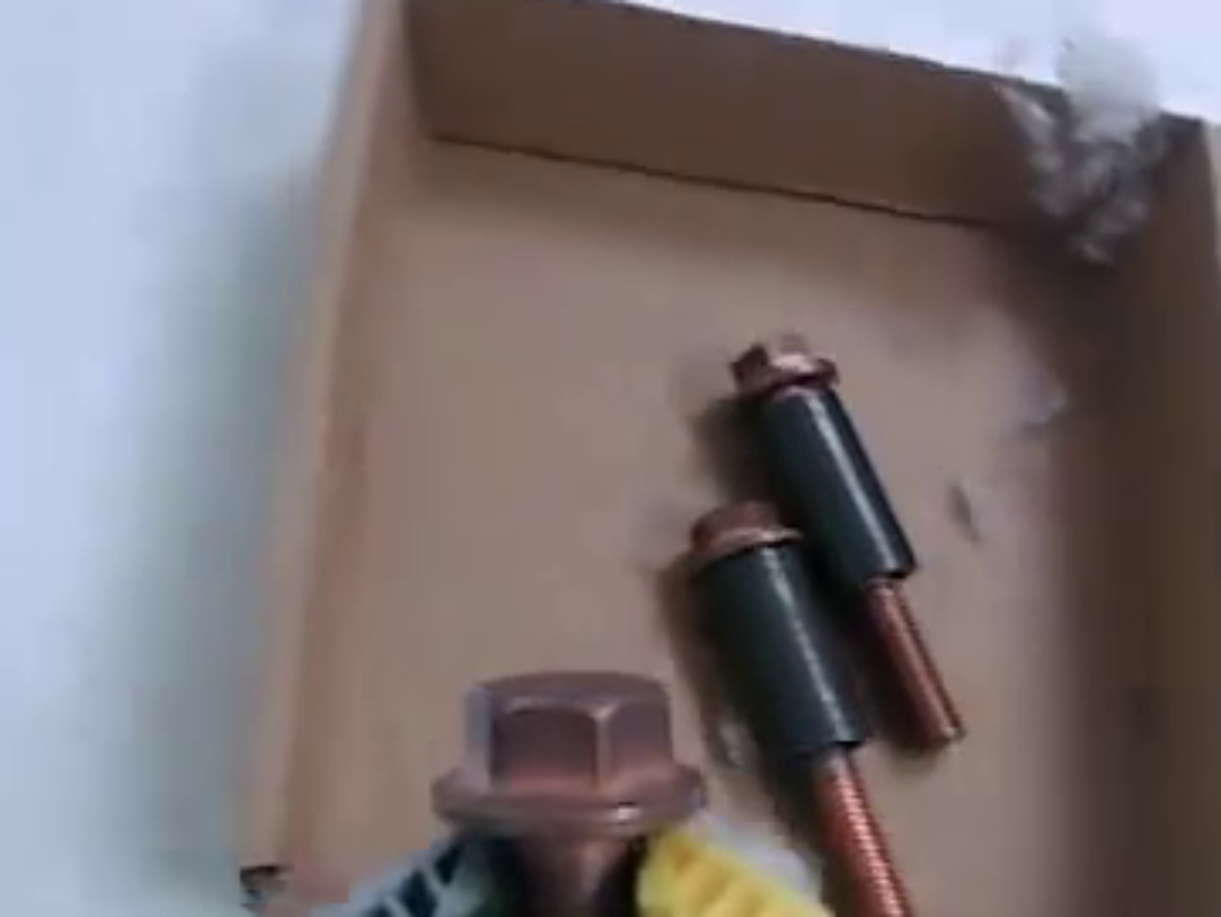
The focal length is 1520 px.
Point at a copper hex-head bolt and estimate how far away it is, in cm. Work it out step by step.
Position in the image: (833, 495)
Edge pixels: (767, 339), (938, 745)
Size in the image = √((938 − 767)² + (745 − 339)²) = 441 px
Actual size ≈ 8.2 cm
Depth = focal length × actual size ÷ size in the image = 1520 × 8.2 ÷ 441 = 28.3 cm
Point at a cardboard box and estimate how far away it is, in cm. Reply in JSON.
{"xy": [586, 197], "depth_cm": 30.2}
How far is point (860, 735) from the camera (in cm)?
25.9
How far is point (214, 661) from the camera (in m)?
0.268
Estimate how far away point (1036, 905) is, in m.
0.266
